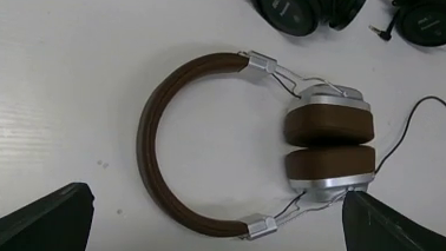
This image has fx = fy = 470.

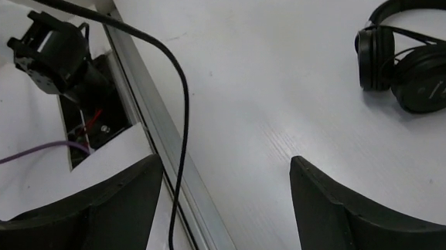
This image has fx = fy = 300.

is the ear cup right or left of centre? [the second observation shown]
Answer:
right
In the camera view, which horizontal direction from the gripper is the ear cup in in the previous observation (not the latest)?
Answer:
right
